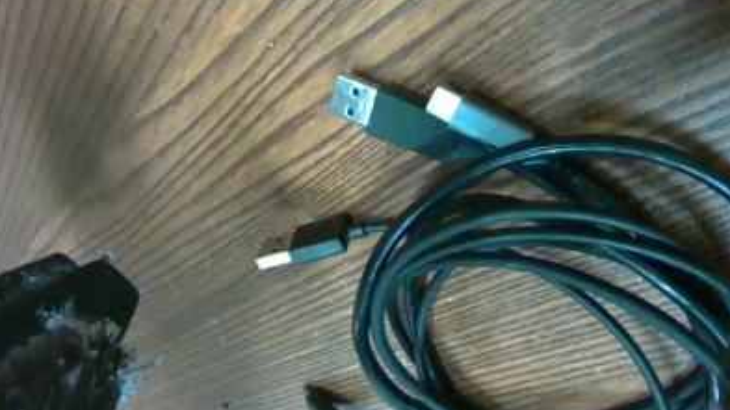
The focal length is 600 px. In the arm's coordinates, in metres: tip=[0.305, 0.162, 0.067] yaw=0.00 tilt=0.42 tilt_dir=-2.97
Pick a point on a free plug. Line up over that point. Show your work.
Free plug: pixel (402, 115)
Spot straight below the gripper: (543, 153)
Error right in the picture ≈ -0.039 m
Error up in the picture ≈ 0.002 m
Picture right, in the arm's axes = (cos(yaw), sin(yaw)) = (cos(0.00), sin(0.00)) = (1.000, 0.000)
Picture up, in the arm's axes = (-sin(yaw), cos(yaw)) = (0.000, 1.000)
Move = error right * picture right + error up * picture up = -0.039 * (1.000, 0.000) + 0.002 * (0.000, 1.000) = (-0.039, 0.002) m
Goal = tip + move = (0.305, 0.162) + (-0.039, 0.002) = (0.266, 0.164) m
Length of the move = sqrt((-0.039)^2 + 0.002^2) = 0.039 m
Lined up before the move (within 0.02 m)? 0.039 >= 0.02, so no
